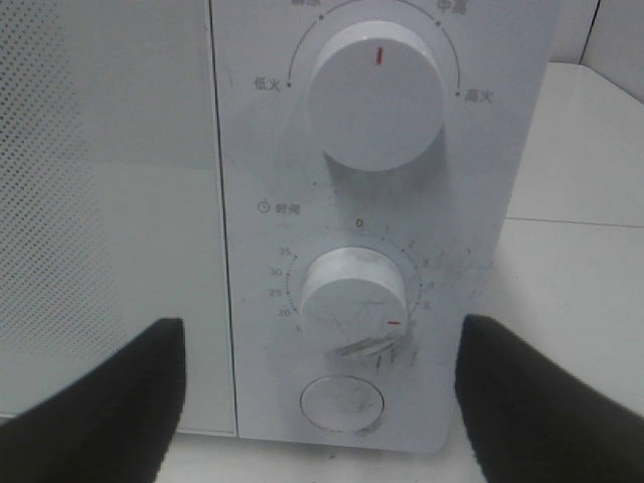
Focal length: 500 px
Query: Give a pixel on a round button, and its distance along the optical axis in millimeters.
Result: column 342, row 406, 218 mm
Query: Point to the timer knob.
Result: column 354, row 297
